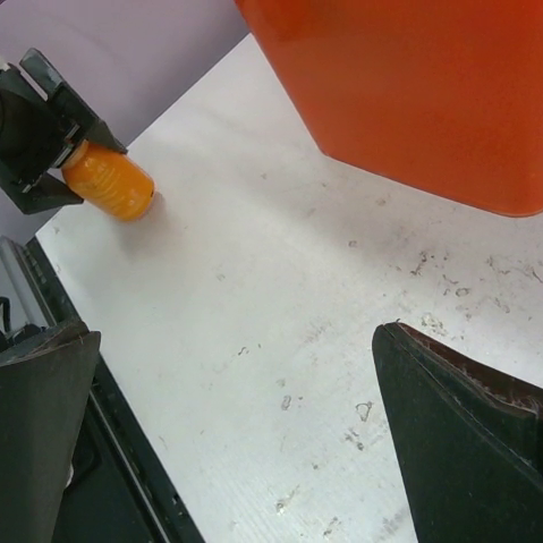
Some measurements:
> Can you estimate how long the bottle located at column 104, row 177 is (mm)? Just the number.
98
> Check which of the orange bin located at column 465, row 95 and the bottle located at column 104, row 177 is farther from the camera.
bottle
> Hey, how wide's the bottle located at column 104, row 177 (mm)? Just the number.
59
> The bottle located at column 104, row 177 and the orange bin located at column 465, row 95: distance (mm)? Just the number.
334
